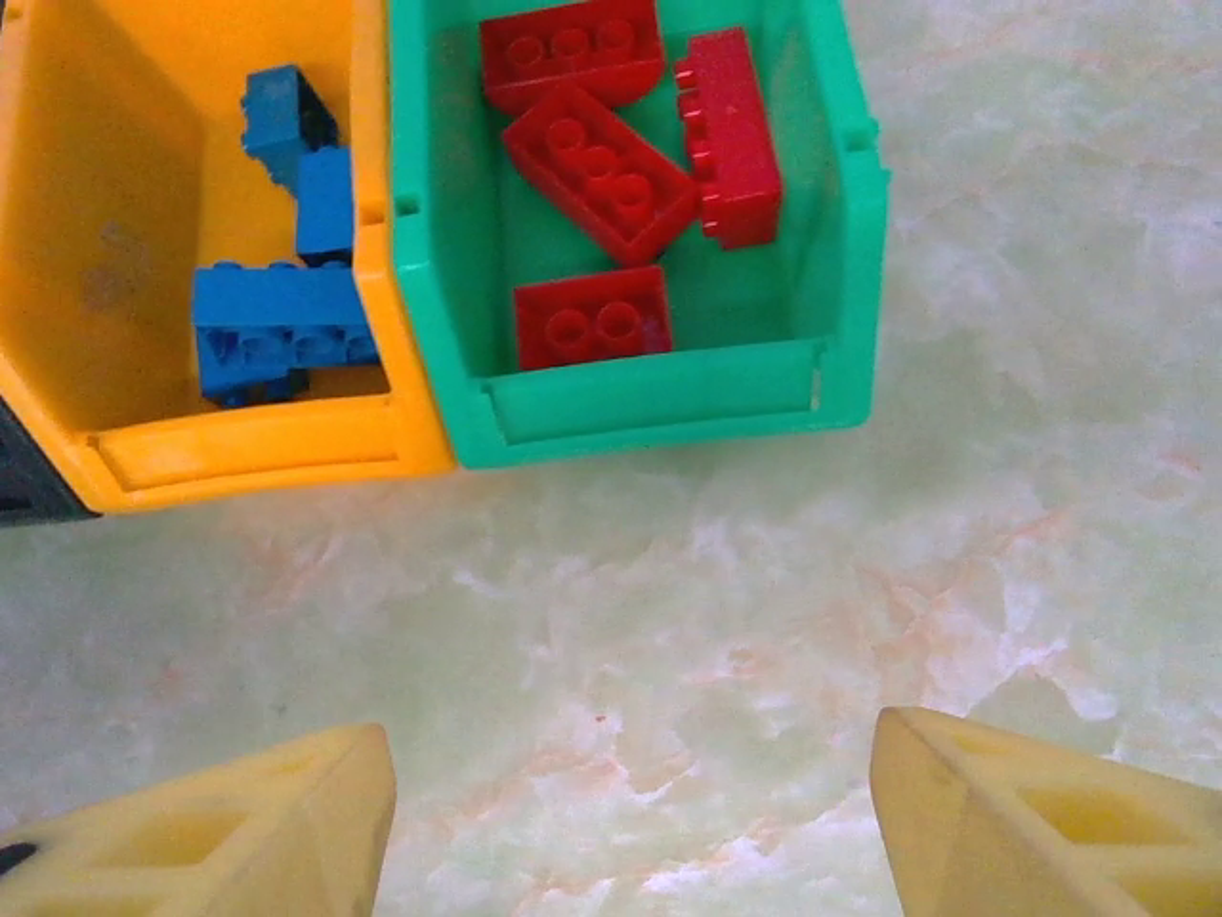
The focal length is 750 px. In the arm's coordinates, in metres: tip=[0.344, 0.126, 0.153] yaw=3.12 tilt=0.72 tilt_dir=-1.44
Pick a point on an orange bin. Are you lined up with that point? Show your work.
Orange bin: at (411, 411)
Where the gripper would land if lowered straight down: (694, 702)
Gap right in the image: about -0.073 m
Gap up in the image: about 0.082 m
Image right, in the arm's axes = (cos(yaw), sin(yaw)) = (cos(3.12), sin(3.12)) = (-1.000, 0.022)
Image up, in the arm's axes = (-sin(yaw), cos(yaw)) = (-0.022, -1.000)
Move = gap right * image right + gap up * image up = -0.073 * (-1.000, 0.022) + 0.082 * (-0.022, -1.000) = (0.071, -0.084) m
New position = tip + move = (0.344, 0.126) + (0.071, -0.084) = (0.415, 0.042) m
Length of the move = sqrt(0.071^2 + (-0.084)^2) = 0.110 m
Lined up (within 0.02 m)? 0.110 >= 0.02, so no
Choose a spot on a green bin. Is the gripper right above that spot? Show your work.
Green bin: at (841, 230)
Where the gripper would land if lowered straight down: (694, 702)
Gap right in the image: about 0.046 m
Gap up in the image: about 0.113 m
Image right, in the arm's axes = (cos(yaw), sin(yaw)) = (cos(3.12), sin(3.12)) = (-1.000, 0.022)
Image up, in the arm's axes = (-sin(yaw), cos(yaw)) = (-0.022, -1.000)
Move = gap right * image right + gap up * image up = 0.046 * (-1.000, 0.022) + 0.113 * (-0.022, -1.000) = (-0.048, -0.112) m
New position = tip + move = (0.344, 0.126) + (-0.048, -0.112) = (0.296, 0.014) m
Length of the move = sqrt((-0.048)^2 + (-0.112)^2) = 0.122 m
Lined up (within 0.02 m)? 0.122 >= 0.02, so no
